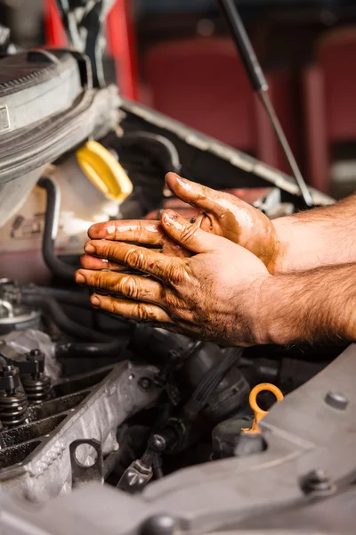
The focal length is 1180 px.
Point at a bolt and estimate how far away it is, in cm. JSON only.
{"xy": [316, 481], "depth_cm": 94.0}
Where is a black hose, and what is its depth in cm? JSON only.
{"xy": [52, 230], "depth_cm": 140.5}
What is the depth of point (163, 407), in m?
1.334
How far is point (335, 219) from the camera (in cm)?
135.6
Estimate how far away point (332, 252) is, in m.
1.321
